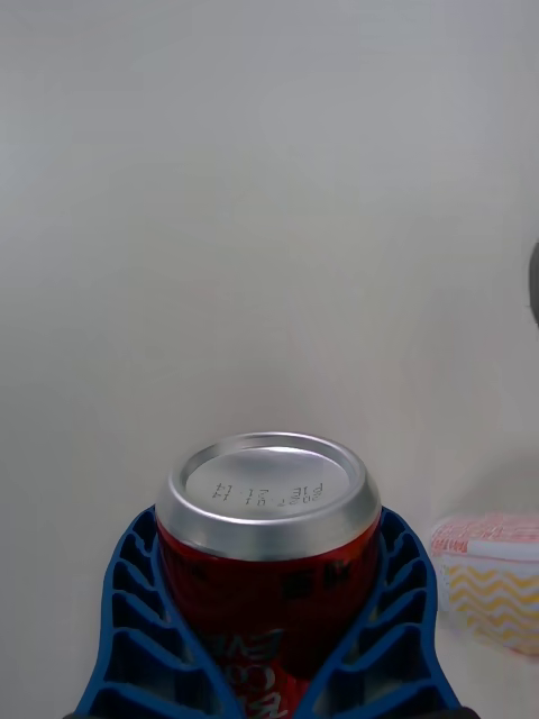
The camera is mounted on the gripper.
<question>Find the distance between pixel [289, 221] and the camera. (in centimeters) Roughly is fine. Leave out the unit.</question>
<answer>26</answer>
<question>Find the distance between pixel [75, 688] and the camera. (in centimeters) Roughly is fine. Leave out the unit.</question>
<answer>16</answer>
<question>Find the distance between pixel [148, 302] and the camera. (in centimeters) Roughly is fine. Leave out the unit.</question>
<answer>22</answer>
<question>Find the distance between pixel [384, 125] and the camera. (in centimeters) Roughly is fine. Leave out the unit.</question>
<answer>31</answer>
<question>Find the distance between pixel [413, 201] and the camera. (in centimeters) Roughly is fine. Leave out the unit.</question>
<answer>29</answer>
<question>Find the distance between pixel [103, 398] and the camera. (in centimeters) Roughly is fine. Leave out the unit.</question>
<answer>20</answer>
